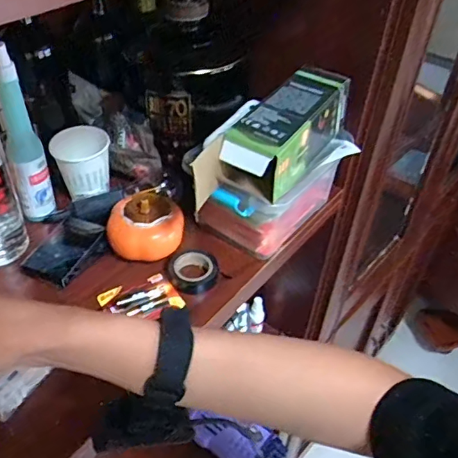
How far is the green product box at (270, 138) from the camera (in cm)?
56.4
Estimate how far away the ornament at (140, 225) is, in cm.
60.1
